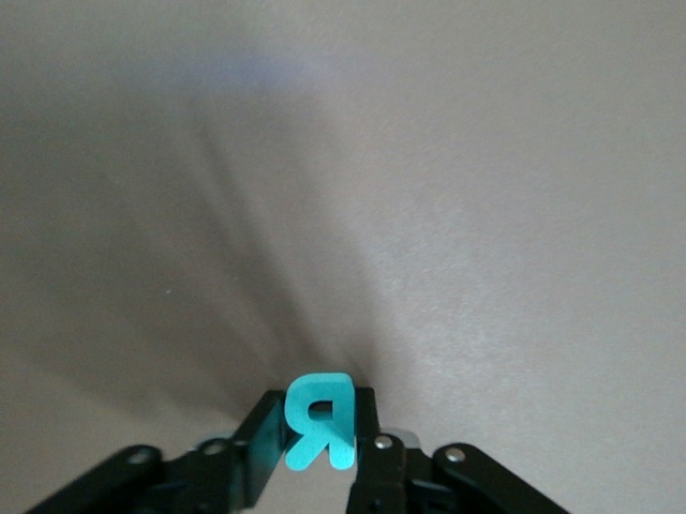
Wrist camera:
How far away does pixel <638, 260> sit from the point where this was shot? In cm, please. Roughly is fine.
16
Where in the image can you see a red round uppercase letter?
not found
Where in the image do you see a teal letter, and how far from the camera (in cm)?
<317, 421>, 14 centimeters
